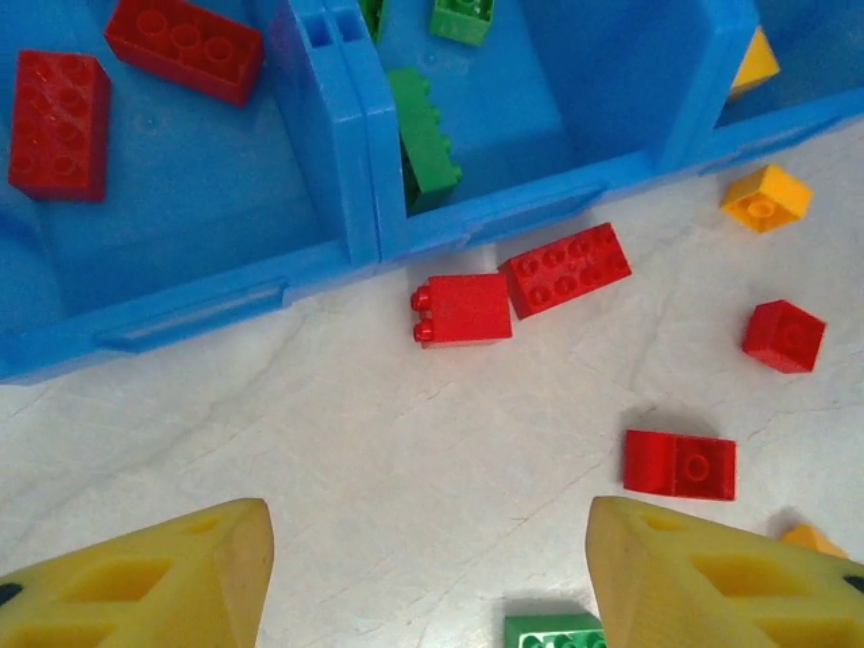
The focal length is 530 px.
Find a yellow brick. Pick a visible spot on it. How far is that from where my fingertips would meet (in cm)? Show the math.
Where the fingertips would meet: pixel (428, 526), depth ≈ 9.3 cm
Yellow brick: pixel (770, 199), depth ≈ 29.7 cm
Forward = object depth − fingertip depth = 29.7 − 9.3 = 20.4 cm
Right of the fingertips ≈ 19.5 cm
Down from the fingertips ≈ -10.7 cm
Straight-line distance = √(forward² + right² + down²) = √(20.4² + 19.5² + (-10.7)²) = 30.2 cm
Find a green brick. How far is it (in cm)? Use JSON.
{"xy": [463, 20], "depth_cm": 28.2}
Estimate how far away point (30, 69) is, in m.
0.234
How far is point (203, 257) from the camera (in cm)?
25.8
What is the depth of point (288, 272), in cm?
21.0
